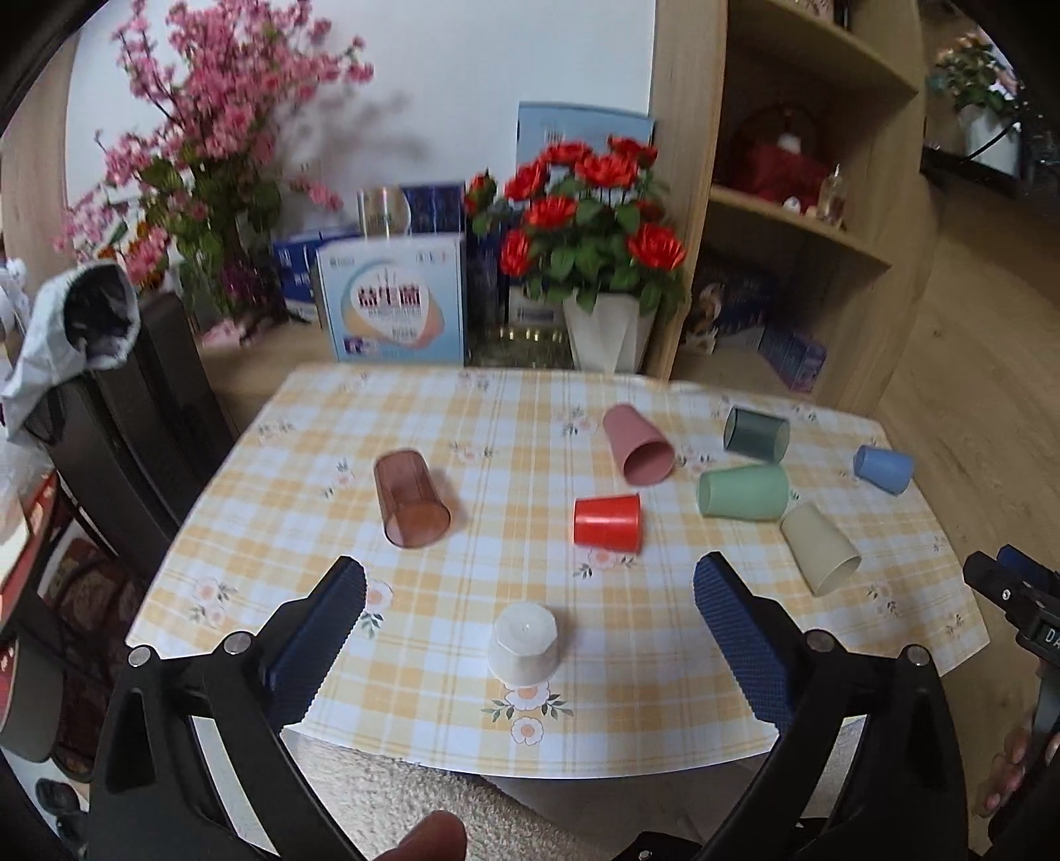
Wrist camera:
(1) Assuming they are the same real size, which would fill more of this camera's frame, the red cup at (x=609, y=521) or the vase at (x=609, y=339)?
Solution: the red cup
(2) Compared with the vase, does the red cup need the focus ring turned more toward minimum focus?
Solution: yes
